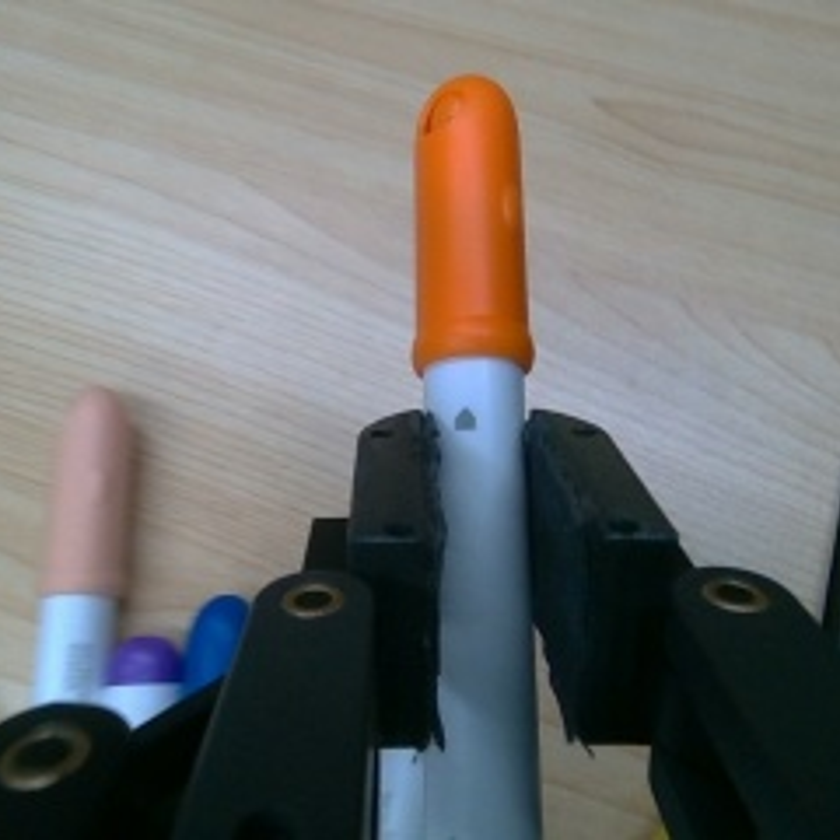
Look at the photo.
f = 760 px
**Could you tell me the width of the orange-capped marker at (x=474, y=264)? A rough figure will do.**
I'd say 17 millimetres.

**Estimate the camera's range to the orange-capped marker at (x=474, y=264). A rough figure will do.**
I'd say 115 millimetres.

